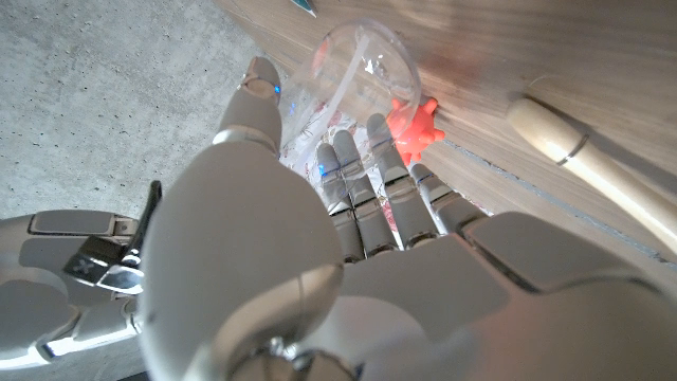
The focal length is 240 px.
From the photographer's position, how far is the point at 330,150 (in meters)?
0.146

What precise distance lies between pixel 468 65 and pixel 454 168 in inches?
10.57

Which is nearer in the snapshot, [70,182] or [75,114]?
[75,114]

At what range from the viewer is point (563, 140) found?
0.128 metres

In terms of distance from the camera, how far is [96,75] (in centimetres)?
55.7

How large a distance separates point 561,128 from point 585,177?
28 mm

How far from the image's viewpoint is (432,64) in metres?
0.178

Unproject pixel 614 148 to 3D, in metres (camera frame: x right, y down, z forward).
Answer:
(0.153, -0.024, 0.129)

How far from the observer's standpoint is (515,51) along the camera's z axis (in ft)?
0.389

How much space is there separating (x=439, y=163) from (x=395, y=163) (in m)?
0.328

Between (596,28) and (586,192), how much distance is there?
0.148 meters

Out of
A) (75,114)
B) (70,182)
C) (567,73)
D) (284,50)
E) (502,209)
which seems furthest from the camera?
(70,182)

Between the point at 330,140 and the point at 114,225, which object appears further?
the point at 114,225

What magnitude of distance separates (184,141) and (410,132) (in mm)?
767

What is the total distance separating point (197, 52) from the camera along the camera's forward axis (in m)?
0.647

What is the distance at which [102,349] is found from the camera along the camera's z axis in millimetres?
993

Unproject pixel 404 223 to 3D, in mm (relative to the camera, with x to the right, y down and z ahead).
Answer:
(37, 13, 122)

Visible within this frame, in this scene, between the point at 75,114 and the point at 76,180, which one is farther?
the point at 76,180

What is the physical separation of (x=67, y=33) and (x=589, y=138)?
2.779 feet

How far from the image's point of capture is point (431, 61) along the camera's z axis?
0.176m

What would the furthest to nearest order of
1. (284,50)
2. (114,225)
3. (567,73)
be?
1. (284,50)
2. (114,225)
3. (567,73)

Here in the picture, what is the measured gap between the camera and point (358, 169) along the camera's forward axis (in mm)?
141

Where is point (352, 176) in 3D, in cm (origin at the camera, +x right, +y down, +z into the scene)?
(1.2, -1.1, 14.1)
